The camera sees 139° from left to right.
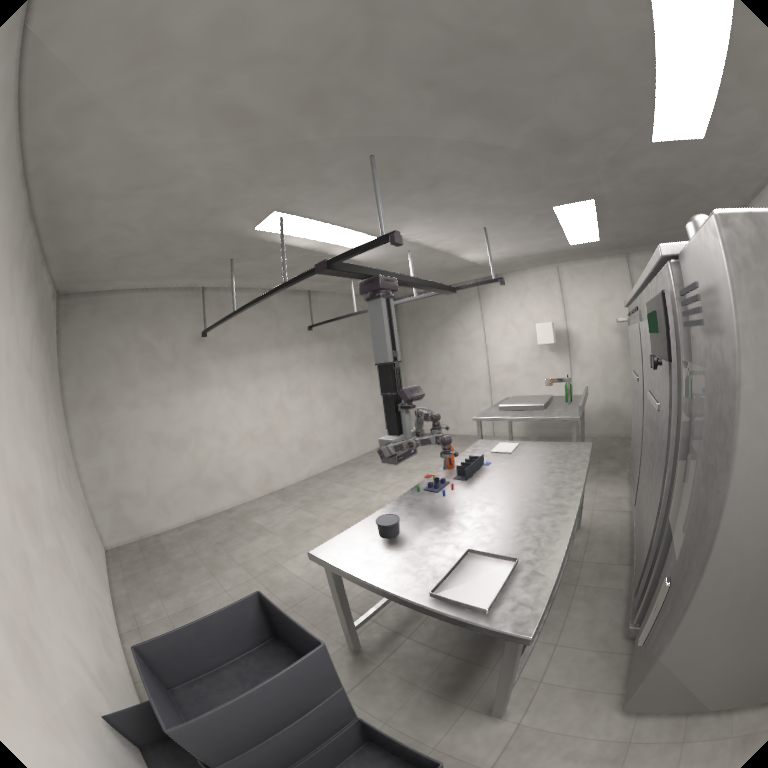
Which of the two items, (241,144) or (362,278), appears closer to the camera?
(241,144)

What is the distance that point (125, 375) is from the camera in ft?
9.500

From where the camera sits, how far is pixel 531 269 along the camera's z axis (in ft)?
16.379

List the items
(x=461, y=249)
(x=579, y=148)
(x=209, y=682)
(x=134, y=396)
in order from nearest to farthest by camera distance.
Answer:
(x=209, y=682), (x=579, y=148), (x=134, y=396), (x=461, y=249)

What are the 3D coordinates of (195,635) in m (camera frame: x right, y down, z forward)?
(-0.724, 0.966, 0.784)

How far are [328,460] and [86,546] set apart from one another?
4.049m

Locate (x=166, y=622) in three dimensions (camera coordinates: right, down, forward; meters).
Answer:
(-1.718, 1.884, 1.561)

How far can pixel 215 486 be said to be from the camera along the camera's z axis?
3734 mm

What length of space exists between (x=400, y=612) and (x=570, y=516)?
4.454ft

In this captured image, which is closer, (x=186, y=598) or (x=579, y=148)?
(x=579, y=148)

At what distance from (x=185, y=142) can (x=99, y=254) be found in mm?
1681

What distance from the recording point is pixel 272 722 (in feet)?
1.784

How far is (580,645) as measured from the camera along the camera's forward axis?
1152 millimetres

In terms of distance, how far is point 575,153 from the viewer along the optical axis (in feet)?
5.018

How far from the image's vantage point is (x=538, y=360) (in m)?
5.195

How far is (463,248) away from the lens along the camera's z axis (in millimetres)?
3819

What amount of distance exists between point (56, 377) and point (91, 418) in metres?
0.664

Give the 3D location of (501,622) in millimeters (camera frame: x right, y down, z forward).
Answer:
(402, 817, 814)

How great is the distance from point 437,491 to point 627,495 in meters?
2.483

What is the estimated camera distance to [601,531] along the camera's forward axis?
2.206 m

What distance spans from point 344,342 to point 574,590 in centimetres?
512.5

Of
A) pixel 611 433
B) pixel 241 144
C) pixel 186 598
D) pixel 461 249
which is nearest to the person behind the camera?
pixel 241 144

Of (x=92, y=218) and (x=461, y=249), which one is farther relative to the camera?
(x=461, y=249)
